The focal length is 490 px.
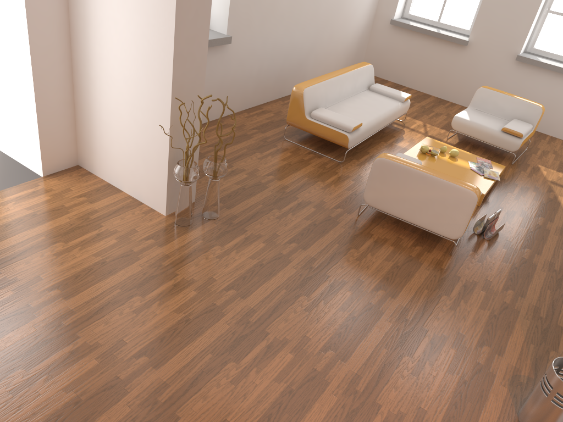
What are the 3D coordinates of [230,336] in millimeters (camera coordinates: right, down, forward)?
(-321, 784, 3044)

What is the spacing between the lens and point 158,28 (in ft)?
10.9

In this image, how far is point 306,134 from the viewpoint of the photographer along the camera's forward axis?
19.7 ft

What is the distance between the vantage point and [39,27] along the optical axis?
364cm

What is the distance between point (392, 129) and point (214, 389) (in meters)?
4.83

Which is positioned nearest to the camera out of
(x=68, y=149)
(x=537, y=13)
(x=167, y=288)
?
(x=167, y=288)

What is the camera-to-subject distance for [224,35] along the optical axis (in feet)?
17.7

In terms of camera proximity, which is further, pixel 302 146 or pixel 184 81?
pixel 302 146

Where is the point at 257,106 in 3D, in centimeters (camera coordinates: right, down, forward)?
(-33, -140, 652)

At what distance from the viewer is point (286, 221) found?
4261 mm

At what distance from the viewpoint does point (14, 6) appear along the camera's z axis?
3565 mm

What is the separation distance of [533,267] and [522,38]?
4.53 meters

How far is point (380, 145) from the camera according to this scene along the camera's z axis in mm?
6089

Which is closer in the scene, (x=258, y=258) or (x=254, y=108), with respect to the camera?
(x=258, y=258)

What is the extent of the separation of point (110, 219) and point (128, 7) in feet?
5.20

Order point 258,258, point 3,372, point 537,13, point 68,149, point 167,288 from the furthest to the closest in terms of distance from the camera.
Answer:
point 537,13 → point 68,149 → point 258,258 → point 167,288 → point 3,372

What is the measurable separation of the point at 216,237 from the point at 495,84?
593 cm

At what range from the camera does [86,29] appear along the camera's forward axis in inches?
147

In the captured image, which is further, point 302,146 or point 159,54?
point 302,146

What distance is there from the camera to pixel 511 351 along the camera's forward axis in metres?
3.35

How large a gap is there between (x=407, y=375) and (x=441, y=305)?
0.81 meters

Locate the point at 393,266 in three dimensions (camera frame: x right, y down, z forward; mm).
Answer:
(913, 453, 3961)

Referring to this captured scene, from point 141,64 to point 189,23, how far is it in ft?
1.61
